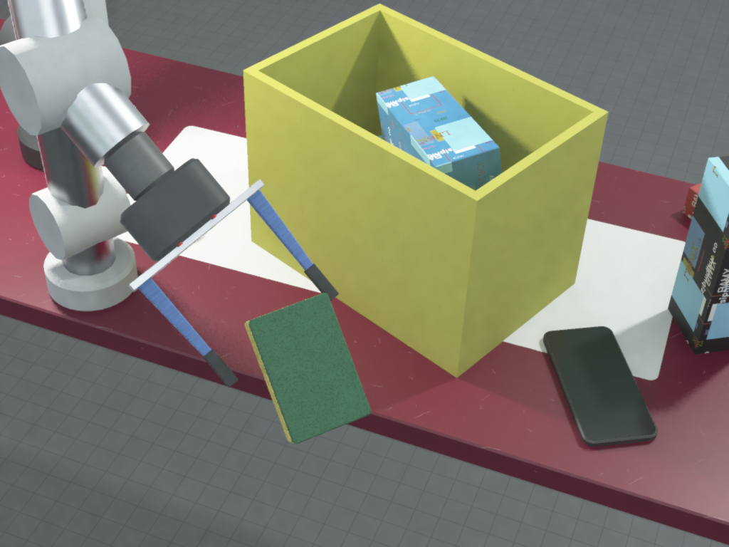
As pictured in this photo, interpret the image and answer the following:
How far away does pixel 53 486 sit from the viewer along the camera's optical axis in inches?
79.50

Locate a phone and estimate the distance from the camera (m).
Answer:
[599,387], 1.133 m

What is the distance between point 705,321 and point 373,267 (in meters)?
0.334

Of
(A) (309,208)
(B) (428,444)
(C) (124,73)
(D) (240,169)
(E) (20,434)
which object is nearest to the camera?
(C) (124,73)

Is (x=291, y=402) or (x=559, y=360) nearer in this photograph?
(x=291, y=402)

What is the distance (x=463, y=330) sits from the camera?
1108 millimetres

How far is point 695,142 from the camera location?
113.22 inches

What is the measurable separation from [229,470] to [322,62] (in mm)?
1025

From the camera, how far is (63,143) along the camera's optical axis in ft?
3.590

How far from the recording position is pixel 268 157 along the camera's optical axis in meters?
1.197

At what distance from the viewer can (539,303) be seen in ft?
3.990

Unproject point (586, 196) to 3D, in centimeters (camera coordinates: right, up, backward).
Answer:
(22.4, 7.7, -117.4)

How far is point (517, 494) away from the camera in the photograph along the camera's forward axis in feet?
6.670

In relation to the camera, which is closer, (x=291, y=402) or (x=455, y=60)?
(x=291, y=402)

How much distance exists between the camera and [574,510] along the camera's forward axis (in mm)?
2011

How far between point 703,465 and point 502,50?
7.421 ft

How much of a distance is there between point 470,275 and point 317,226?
20.1cm

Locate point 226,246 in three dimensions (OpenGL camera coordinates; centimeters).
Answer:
(-15.4, 3.0, -129.2)
